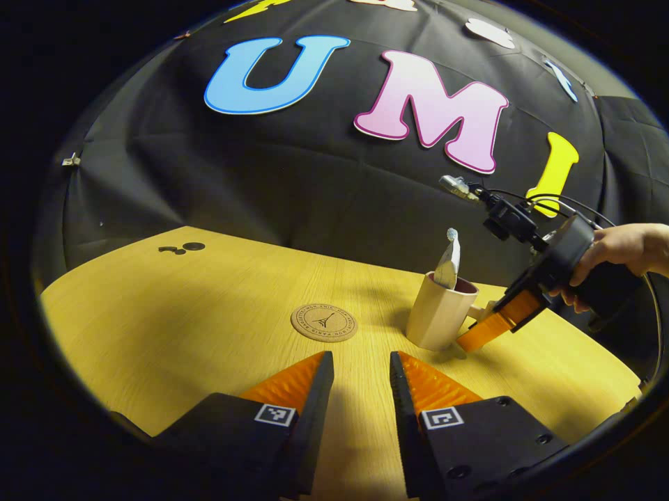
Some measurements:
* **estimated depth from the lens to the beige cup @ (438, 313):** 236 millimetres
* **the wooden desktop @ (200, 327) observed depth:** 208 millimetres
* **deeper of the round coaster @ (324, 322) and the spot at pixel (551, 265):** the round coaster @ (324, 322)
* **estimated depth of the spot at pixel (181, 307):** 231 millimetres
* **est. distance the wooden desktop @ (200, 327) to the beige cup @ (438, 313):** 282 millimetres
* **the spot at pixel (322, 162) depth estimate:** 447 millimetres
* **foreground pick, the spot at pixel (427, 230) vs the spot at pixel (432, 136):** the spot at pixel (432, 136)
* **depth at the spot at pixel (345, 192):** 482 millimetres
